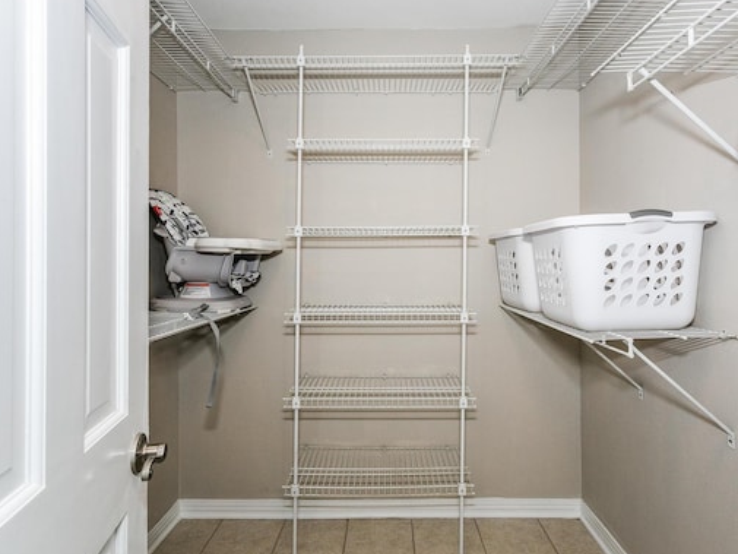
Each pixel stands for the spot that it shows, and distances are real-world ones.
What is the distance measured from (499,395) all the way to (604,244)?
112 cm

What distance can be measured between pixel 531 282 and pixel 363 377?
90 centimetres

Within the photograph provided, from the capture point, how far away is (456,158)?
6.91ft

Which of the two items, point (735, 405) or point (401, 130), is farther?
point (401, 130)

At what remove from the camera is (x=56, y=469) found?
55 cm

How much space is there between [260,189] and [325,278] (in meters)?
0.51

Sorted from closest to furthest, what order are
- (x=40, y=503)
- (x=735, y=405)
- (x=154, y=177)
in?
(x=40, y=503) → (x=735, y=405) → (x=154, y=177)

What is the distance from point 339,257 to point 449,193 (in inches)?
23.2

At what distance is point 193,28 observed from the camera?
1670 millimetres

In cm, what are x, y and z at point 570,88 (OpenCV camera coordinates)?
(94, -88, 210)

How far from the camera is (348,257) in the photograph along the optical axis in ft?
7.04

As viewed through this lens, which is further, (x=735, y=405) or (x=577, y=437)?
(x=577, y=437)

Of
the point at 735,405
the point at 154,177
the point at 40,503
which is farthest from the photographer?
the point at 154,177

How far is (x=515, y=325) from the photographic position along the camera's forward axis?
2.12 meters

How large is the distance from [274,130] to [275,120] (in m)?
0.05

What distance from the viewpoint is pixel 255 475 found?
2.18 meters

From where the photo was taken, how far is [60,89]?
1.80 ft

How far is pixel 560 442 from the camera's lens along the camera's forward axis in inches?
84.1

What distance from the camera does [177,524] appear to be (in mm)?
2143

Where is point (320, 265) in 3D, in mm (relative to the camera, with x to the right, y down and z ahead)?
(-221, -55, 2149)

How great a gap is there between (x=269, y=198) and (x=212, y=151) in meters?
0.34

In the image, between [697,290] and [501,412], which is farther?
[501,412]

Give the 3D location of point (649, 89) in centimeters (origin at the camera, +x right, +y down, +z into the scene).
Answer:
(97, -65, 154)
